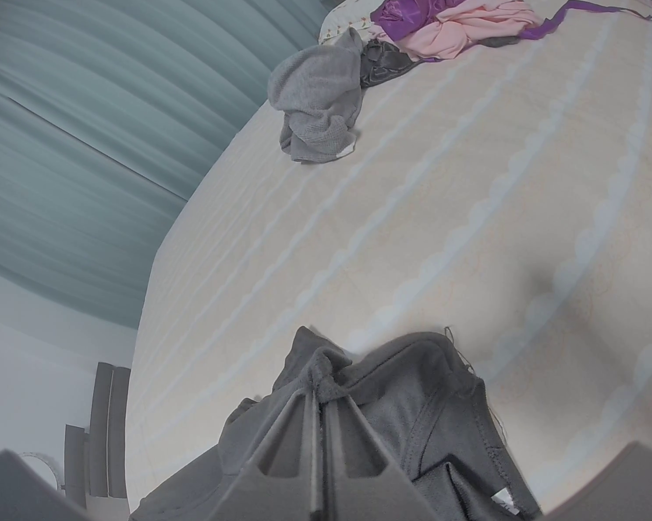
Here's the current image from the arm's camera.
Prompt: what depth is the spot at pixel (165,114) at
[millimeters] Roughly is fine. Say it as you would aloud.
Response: One thousand eleven millimetres.

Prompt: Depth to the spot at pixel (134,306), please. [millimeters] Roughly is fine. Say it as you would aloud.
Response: One thousand seven hundred fifty-six millimetres.

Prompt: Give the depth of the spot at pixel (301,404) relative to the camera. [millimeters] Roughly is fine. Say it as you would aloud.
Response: Seventy millimetres.

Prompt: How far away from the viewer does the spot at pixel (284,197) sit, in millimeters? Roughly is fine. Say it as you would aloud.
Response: Three hundred forty-nine millimetres.

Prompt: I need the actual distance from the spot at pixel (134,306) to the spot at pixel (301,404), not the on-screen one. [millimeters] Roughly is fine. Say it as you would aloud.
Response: Two thousand five hundred thirty-four millimetres.

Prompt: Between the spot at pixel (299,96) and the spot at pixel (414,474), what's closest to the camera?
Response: The spot at pixel (414,474).

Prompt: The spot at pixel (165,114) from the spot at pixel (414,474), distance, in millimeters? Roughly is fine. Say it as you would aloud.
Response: One thousand six hundred sixty millimetres.

